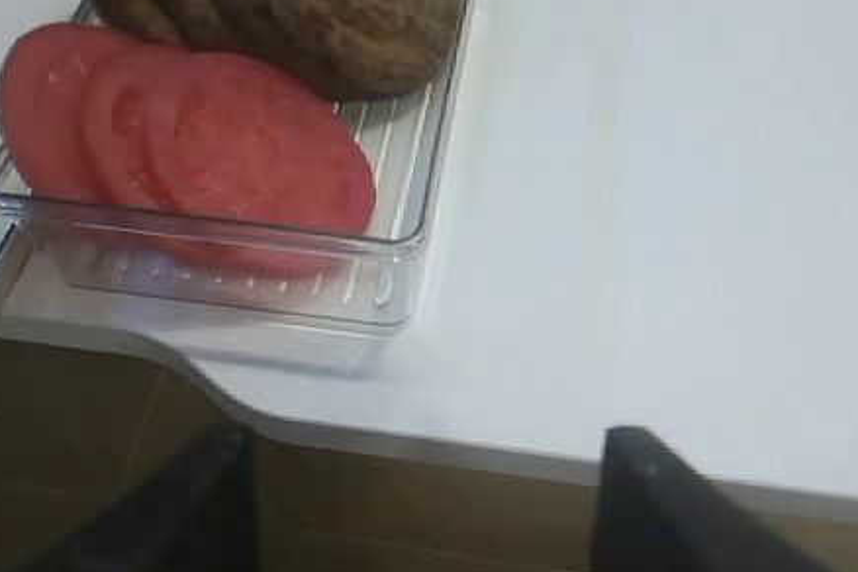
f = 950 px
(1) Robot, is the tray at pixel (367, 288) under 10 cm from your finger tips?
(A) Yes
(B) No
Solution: B
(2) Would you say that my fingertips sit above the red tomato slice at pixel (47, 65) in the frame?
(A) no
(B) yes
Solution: A
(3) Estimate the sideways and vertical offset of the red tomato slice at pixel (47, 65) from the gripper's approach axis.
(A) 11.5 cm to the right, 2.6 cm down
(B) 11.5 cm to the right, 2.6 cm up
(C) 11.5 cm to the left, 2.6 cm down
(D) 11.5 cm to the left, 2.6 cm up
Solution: D
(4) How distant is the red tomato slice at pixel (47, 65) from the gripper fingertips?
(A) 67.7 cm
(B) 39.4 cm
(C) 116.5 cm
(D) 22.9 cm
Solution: D
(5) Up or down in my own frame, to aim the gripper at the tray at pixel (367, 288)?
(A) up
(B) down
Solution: B
